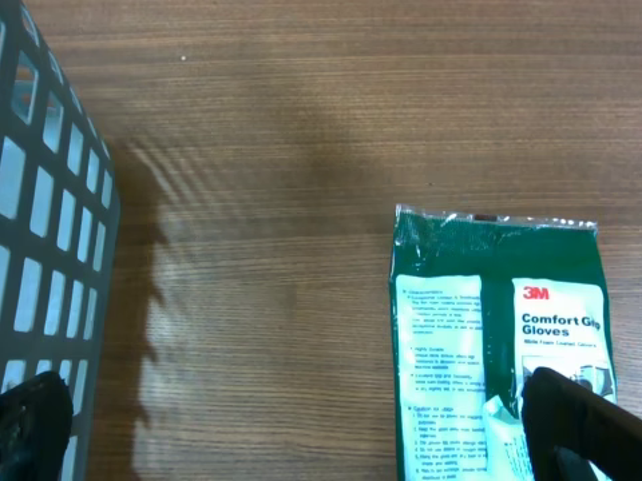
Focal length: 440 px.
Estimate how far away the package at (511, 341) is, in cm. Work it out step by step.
True span ≈ 12.9 cm
Edge pixels: (393, 344), (608, 339)
Span in pixels = √((608 − 393)² + (344 − 339)²) = 215 px
Depth = focal length × true span / span in pixels = 440 × 12.9 / 215 = 26.4 cm
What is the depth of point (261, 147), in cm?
30.7
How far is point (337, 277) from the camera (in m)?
0.28
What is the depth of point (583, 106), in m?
0.32
